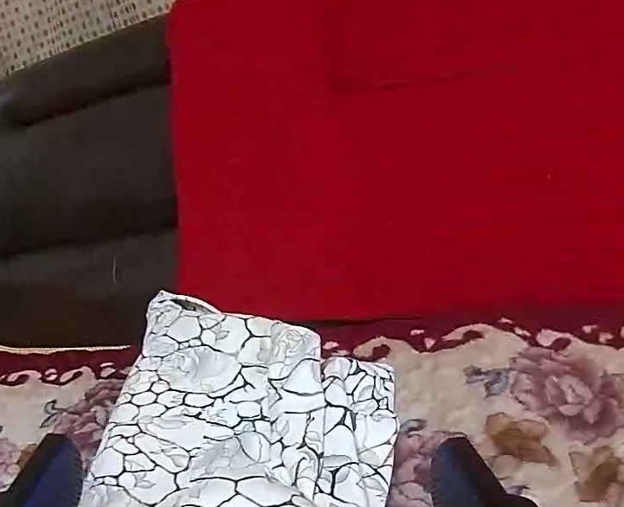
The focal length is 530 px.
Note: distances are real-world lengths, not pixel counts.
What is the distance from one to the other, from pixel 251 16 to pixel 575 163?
0.50 meters

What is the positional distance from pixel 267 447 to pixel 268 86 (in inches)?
20.20

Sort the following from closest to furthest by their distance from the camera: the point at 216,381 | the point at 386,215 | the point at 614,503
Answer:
1. the point at 614,503
2. the point at 216,381
3. the point at 386,215

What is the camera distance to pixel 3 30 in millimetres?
982

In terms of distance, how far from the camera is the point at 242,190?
0.73 meters

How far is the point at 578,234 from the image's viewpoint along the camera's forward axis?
59.9 centimetres

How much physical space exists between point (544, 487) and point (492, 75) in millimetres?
488

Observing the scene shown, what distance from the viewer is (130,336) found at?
0.74 metres

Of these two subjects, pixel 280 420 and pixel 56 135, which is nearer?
pixel 280 420

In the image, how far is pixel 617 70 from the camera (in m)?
0.58

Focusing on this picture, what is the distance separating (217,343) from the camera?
53.6 cm

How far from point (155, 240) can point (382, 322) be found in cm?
36.5

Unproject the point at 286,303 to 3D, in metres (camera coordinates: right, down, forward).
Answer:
(-0.034, 0.066, 0.706)

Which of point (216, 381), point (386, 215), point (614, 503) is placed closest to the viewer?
point (614, 503)

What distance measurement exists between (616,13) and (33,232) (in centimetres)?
100.2

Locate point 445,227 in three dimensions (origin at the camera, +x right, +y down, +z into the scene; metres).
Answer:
(0.167, -0.033, 0.659)

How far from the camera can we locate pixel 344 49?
71.4 centimetres

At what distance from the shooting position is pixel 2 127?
3.019ft

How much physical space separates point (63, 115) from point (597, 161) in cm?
86.1

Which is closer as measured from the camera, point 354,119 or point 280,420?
point 280,420

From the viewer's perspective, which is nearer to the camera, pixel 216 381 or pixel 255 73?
pixel 216 381

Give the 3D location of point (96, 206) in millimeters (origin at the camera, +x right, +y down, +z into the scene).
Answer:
(-352, -81, 833)

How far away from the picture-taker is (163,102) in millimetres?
810
